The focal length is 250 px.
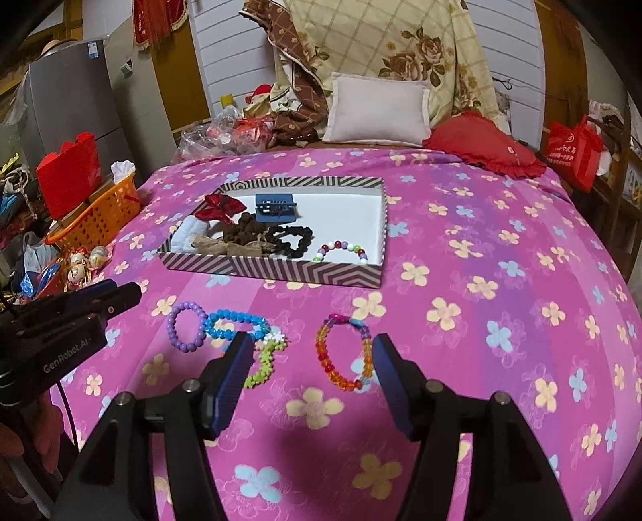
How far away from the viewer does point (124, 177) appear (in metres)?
0.484

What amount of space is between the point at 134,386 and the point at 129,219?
21.33 inches

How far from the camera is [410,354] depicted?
0.674 feet

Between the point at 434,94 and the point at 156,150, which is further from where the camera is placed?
the point at 156,150

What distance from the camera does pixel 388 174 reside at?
1.592 ft

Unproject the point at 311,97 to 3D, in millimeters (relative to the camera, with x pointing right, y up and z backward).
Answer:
(7, 712, -803)

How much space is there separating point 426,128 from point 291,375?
0.929m

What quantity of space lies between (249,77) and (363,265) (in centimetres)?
122.6

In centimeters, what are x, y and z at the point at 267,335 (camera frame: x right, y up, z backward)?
(-4.3, -6.2, -24.2)

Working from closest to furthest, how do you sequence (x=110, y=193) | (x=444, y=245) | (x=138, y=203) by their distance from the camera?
1. (x=444, y=245)
2. (x=110, y=193)
3. (x=138, y=203)

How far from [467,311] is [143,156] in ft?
6.724

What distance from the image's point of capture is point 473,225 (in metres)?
0.328

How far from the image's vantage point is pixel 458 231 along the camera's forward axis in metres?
0.323

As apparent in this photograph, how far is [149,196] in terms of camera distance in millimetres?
626

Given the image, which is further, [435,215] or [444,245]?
[435,215]

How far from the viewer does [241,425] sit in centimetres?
17.8

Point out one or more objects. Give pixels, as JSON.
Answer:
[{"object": "red shopping bag", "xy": [571, 150]}]

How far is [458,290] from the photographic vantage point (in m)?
0.246
